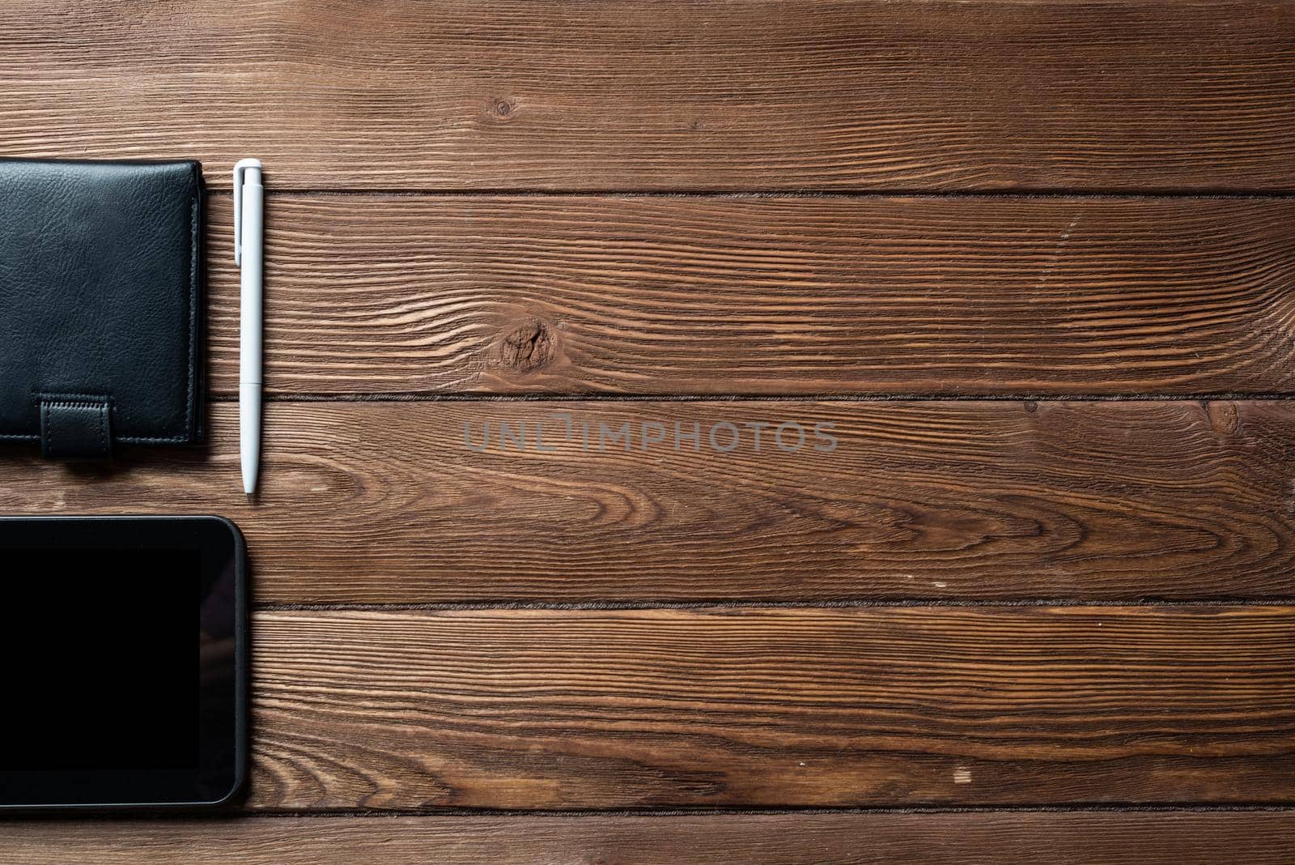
**How wide should I open the fingers to get around the white pen @ (250,313)? A rough figure will do.**
0.01 m

**How broad is the pen barrel @ (252,277)? A rough figure will do.**
0.01 m

**distance from camera to the white pen @ (250,313)? A rough figure will do.**
0.42 m

**how long the white pen @ (250,313) in real life
A rough figure will do.**
0.14 m

**How long is the pen clip @ (239,202) from one end to the other? A rough figure will do.**
0.04 m

